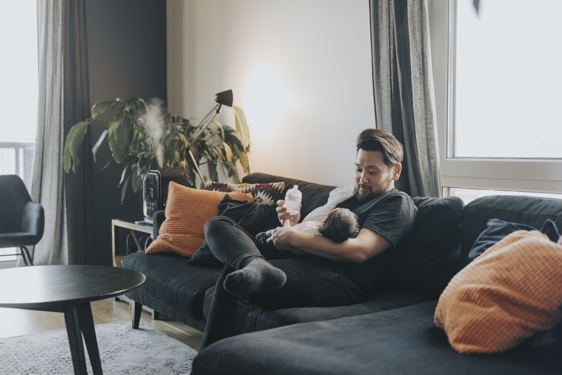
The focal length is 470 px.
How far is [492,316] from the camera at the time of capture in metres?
1.05

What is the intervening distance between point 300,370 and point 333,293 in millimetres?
665

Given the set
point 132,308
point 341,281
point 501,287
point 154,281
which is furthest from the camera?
point 132,308

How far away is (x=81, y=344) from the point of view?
5.44 feet

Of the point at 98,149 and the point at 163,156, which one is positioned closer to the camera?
the point at 163,156

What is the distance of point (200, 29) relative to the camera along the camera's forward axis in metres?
4.12

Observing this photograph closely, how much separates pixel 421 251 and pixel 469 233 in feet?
0.62

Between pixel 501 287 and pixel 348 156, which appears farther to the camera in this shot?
pixel 348 156

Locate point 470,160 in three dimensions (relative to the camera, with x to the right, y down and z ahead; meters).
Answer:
(0.91, -0.13, 2.23)

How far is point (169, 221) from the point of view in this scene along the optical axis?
2521mm

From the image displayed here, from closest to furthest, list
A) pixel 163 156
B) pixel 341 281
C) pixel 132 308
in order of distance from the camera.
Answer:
pixel 341 281, pixel 132 308, pixel 163 156

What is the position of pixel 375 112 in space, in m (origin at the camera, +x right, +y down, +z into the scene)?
(0.49, -0.39, 2.39)

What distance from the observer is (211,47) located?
4008 millimetres

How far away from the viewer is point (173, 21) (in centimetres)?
446

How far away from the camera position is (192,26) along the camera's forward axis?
4.22 meters

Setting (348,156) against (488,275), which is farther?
(348,156)

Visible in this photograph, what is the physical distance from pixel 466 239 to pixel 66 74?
349 cm

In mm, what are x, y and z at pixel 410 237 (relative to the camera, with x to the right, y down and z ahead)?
(514, 198, 1855)

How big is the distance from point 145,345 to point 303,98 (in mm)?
1789

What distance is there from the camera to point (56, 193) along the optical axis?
156 inches

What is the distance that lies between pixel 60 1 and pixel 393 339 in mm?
3949

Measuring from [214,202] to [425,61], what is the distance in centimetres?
128

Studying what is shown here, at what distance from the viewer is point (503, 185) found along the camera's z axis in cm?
210
